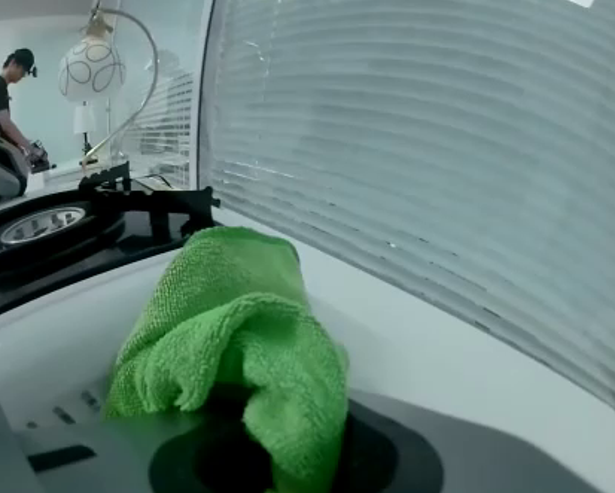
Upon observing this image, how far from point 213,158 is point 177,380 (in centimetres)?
51.2

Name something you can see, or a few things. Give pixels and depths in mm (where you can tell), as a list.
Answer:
- bunched cloth [236,338]: 78 mm
- person [9,87]

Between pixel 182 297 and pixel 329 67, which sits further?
pixel 329 67

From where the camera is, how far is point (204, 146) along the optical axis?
47.3cm

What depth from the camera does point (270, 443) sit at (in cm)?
5.8

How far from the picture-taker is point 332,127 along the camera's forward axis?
29.9 centimetres

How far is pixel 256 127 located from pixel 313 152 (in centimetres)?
13.7

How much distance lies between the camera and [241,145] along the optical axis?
1.375 feet

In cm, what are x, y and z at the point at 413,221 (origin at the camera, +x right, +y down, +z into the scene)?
(12.9, -3.3, 26.3)

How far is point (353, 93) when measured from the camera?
26.9 cm

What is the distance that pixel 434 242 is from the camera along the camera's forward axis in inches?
9.94

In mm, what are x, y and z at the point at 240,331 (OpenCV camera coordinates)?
(-26, 32, 80)

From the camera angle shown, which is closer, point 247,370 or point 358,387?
point 247,370

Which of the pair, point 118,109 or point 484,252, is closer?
point 484,252

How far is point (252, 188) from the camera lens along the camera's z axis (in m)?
0.425

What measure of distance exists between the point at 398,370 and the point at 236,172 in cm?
44.0

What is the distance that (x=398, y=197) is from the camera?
0.269 meters

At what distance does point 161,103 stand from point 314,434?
33.85 inches
